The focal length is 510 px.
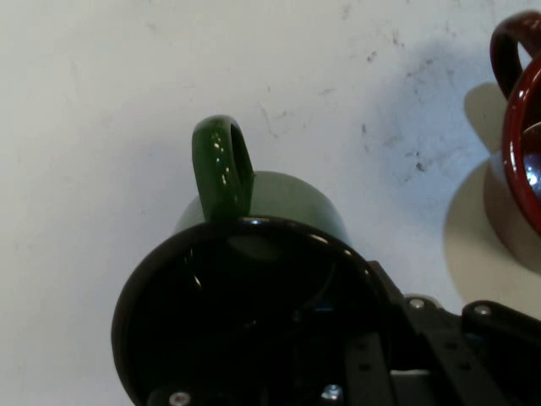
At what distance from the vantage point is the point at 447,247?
0.262 m

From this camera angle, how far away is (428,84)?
0.280m

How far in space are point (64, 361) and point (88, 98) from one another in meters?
0.165

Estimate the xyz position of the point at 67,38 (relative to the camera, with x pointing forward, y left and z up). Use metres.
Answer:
(0.349, 0.138, 0.111)

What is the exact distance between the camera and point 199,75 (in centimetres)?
31.8

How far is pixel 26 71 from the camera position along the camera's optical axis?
1.156ft

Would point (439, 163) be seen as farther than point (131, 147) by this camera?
No

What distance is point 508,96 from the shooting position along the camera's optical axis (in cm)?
24.7

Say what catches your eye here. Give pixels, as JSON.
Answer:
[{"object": "green mug", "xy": [254, 280]}]

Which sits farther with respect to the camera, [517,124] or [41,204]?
[41,204]

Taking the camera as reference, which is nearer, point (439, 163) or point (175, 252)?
point (175, 252)

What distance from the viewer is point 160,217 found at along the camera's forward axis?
0.306 meters

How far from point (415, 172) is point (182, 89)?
151mm

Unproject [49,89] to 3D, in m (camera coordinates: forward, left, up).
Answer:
(0.344, 0.147, 0.076)

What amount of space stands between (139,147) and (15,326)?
13.4 cm

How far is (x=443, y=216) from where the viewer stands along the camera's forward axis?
265 millimetres

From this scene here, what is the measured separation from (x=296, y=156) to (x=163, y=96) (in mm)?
96

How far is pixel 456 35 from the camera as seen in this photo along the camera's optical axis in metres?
0.281
